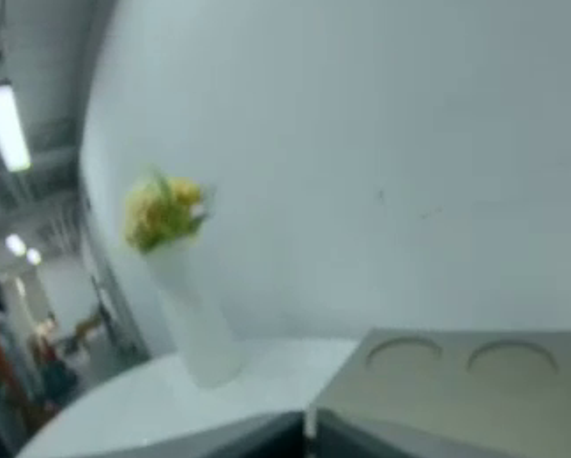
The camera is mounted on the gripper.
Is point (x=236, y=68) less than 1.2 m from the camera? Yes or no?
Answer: Yes
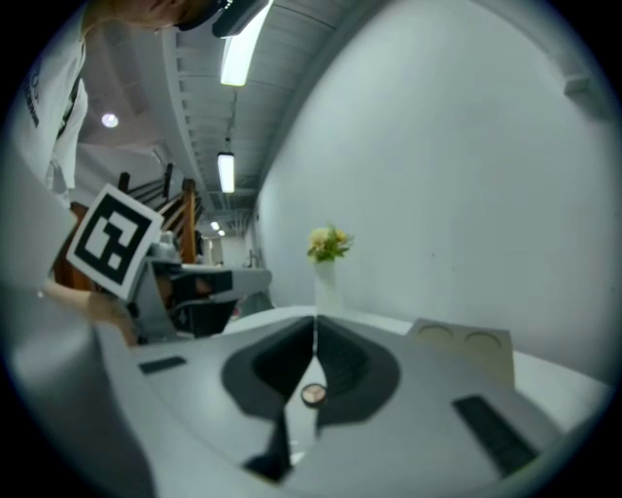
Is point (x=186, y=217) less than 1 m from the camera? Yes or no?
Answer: No
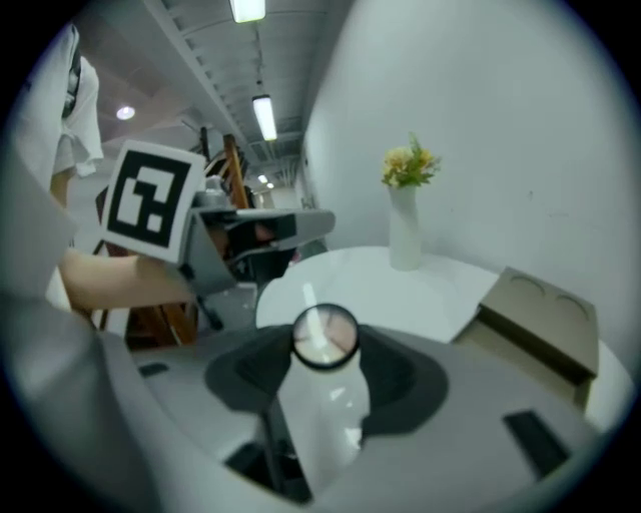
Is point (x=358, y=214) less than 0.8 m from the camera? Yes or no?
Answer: No
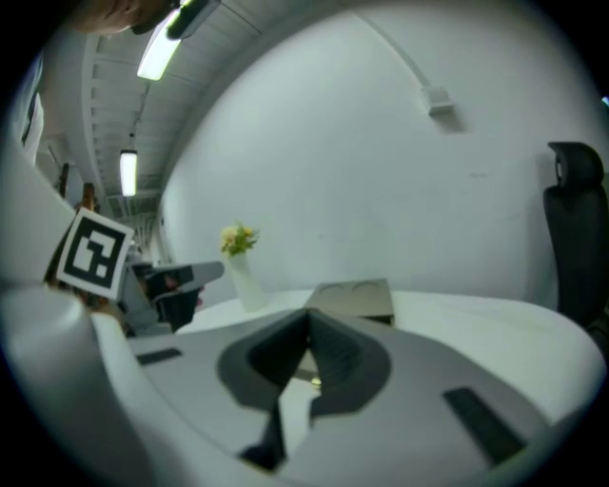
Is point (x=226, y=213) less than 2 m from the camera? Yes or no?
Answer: Yes
